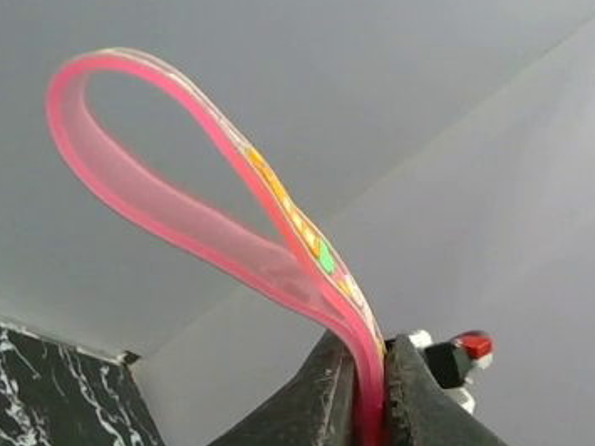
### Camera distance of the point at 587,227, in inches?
31.0 inches

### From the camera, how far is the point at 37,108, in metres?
0.616 metres

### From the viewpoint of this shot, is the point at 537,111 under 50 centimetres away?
no

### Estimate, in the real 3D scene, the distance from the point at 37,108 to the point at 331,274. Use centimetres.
56.3 centimetres

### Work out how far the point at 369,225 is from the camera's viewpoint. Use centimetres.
91.7 centimetres

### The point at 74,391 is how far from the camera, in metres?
0.755 metres

